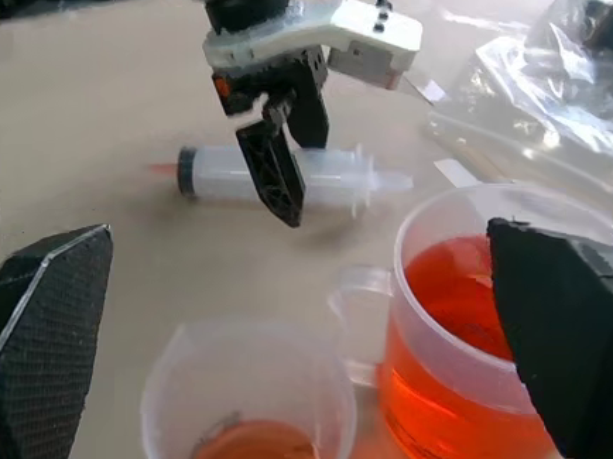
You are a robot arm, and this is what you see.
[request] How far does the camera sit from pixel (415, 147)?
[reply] around 42.6 cm
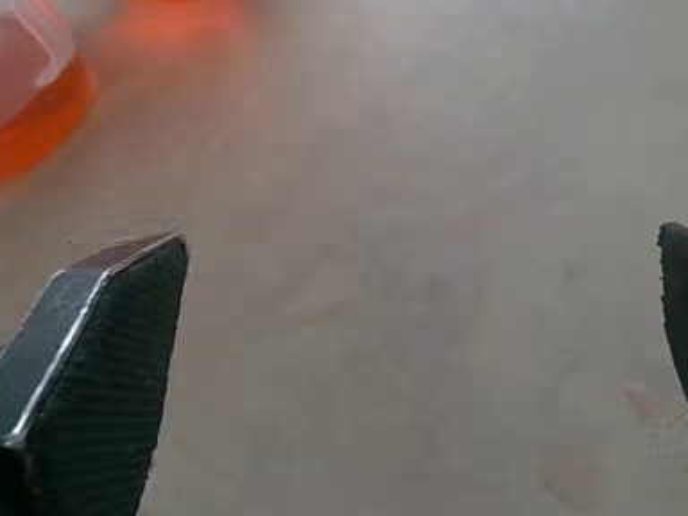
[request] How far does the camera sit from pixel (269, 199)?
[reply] around 18.4 cm
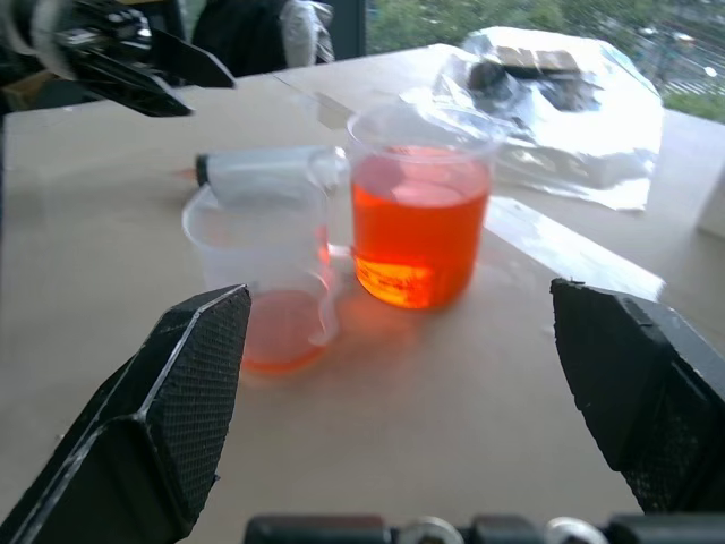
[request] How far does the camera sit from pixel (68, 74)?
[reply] around 30.5 cm
